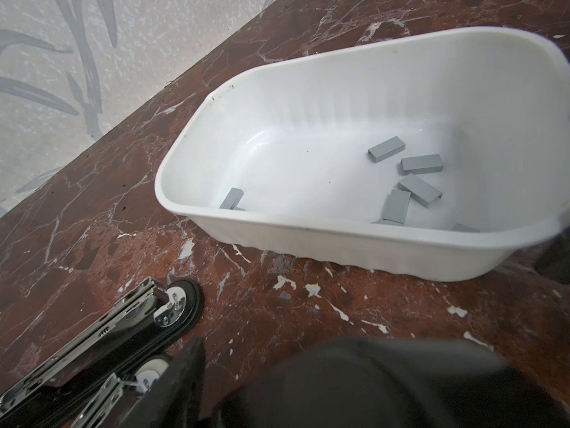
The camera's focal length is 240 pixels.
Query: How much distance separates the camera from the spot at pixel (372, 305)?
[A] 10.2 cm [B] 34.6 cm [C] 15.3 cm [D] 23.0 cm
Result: C
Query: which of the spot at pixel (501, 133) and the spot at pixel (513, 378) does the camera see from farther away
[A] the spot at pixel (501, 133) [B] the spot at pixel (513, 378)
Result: A
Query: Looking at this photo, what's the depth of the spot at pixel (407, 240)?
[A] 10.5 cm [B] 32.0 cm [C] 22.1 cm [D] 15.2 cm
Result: A
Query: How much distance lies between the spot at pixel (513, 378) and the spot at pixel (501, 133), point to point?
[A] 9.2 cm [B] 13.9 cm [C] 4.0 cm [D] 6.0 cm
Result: B
